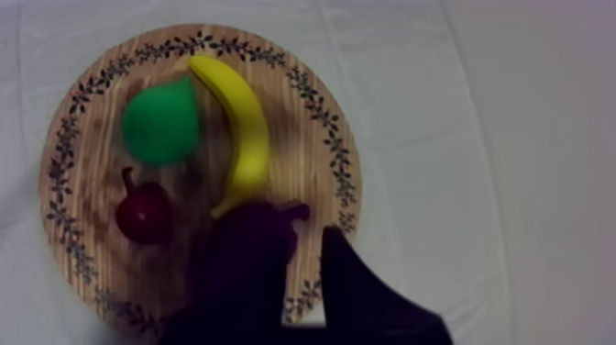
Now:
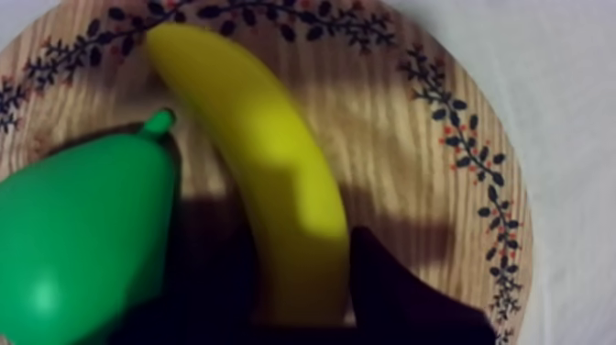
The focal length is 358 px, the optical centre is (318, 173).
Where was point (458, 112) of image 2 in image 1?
[313, 95]
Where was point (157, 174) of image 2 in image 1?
[191, 94]
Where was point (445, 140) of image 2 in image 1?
[306, 106]
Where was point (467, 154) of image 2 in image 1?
[317, 113]
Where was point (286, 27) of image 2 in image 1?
[242, 55]
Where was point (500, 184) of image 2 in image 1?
[336, 129]
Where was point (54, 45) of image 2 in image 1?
[149, 45]
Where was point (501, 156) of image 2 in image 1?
[336, 116]
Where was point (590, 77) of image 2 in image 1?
[414, 90]
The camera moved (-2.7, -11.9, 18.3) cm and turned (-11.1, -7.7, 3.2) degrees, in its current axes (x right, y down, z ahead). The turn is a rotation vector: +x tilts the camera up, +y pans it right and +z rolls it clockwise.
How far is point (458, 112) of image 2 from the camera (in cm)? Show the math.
In image 1: (313, 95)
Lens distortion: too large to triangulate
Estimated depth ≈ 14.7 cm
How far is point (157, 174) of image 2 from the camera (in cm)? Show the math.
In image 1: (191, 94)
Lens distortion: too large to triangulate
Estimated depth ≈ 10.1 cm
